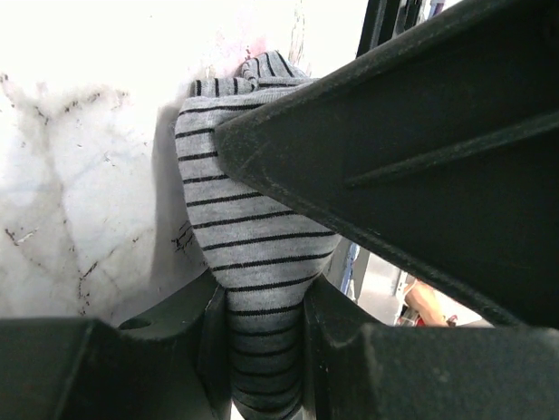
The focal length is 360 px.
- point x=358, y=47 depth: 220 millimetres.
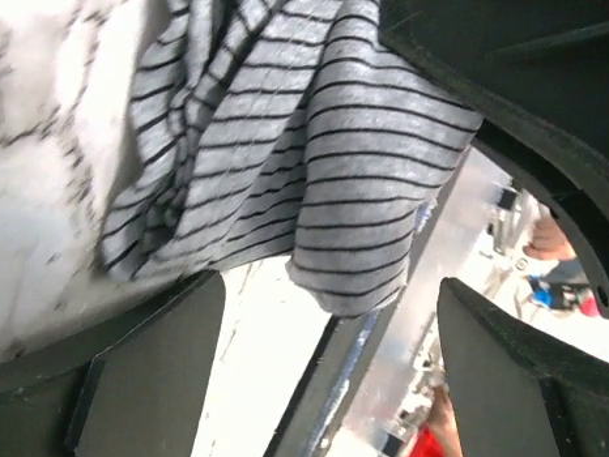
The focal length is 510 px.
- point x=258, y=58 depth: 116 millimetres.
